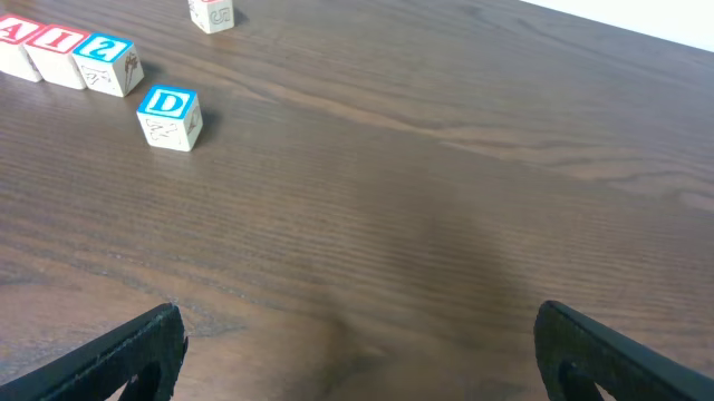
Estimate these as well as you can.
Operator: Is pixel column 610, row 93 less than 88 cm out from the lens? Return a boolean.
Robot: true
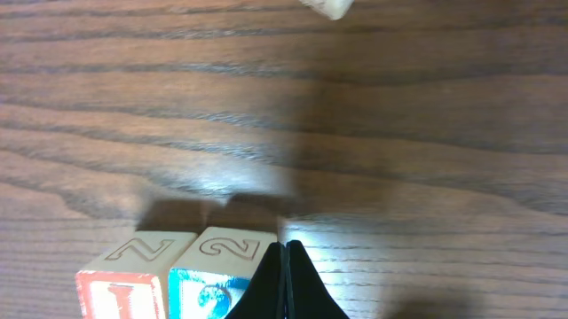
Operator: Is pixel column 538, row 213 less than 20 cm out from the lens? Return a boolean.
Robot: true
